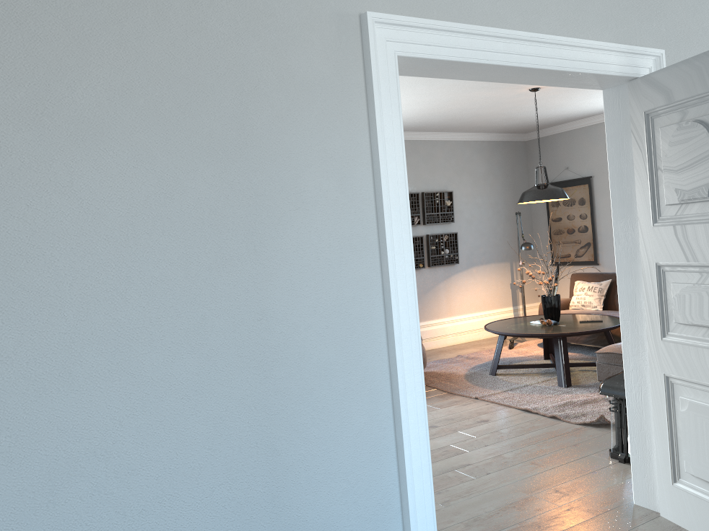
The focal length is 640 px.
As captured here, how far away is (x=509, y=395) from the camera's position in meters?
5.48

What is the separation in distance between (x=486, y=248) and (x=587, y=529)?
19.2 ft

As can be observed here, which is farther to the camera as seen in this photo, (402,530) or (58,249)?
(402,530)

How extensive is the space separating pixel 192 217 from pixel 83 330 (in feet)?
1.43

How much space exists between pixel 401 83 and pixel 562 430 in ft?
9.99

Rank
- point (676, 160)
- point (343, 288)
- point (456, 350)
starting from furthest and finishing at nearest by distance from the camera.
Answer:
point (456, 350) > point (676, 160) > point (343, 288)

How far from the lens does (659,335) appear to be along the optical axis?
9.69ft

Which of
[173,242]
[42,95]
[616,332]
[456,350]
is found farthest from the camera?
[456,350]

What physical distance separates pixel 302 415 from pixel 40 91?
1.21m

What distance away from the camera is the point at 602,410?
4.76 m

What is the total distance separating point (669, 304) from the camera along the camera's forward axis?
2889 millimetres

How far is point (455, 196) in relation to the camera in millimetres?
8365

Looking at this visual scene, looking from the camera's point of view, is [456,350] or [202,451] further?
[456,350]

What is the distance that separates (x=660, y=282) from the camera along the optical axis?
9.59ft

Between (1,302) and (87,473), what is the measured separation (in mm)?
511

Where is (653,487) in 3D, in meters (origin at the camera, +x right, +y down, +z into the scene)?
(1.45, 1.07, 3.11)

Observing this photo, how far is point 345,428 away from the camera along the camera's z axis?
7.02ft

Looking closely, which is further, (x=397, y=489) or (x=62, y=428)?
(x=397, y=489)

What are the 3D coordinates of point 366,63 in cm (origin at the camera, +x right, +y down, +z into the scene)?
(4, -69, 219)

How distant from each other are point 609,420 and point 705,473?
72.4 inches

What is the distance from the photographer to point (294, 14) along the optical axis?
6.77ft

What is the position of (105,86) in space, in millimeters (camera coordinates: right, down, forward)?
(-690, -495, 1768)

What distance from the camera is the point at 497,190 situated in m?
8.73
